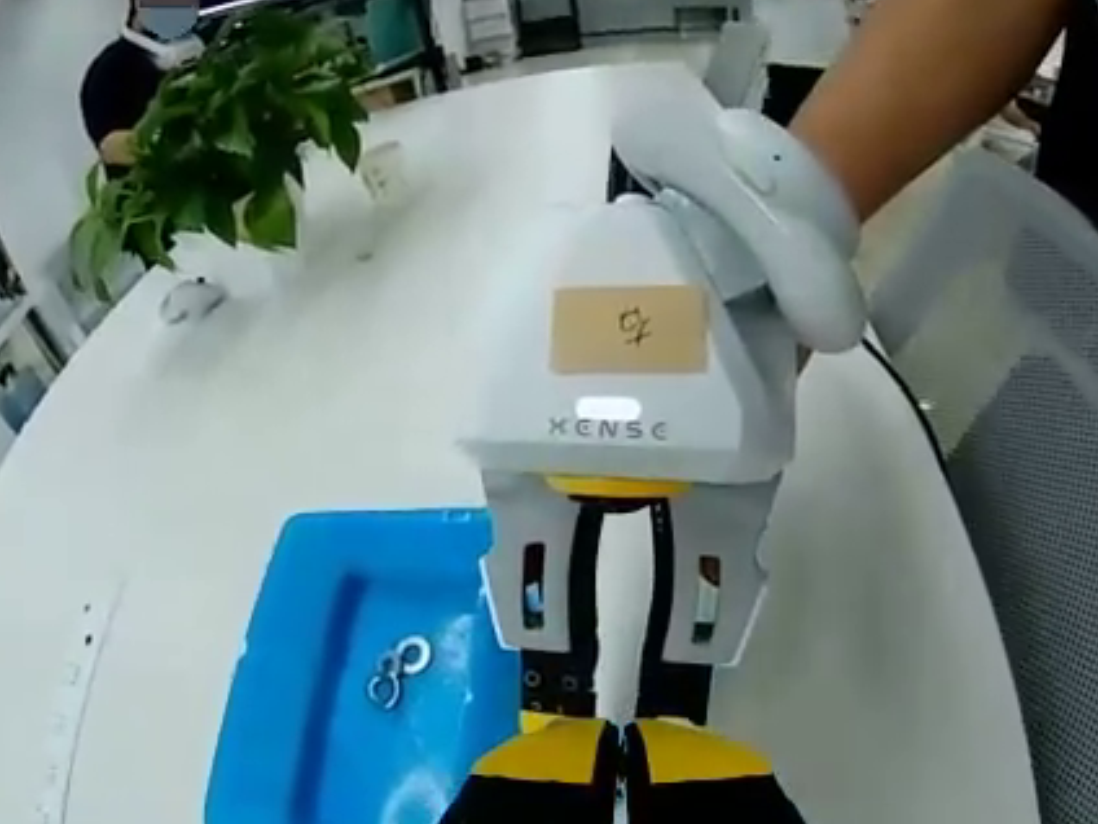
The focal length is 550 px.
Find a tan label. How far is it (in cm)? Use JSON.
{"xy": [615, 330], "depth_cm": 8.7}
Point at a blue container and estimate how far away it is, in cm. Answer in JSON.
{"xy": [327, 776], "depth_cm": 20.3}
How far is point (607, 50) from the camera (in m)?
4.628
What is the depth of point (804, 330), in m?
0.092
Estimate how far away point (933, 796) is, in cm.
17.7
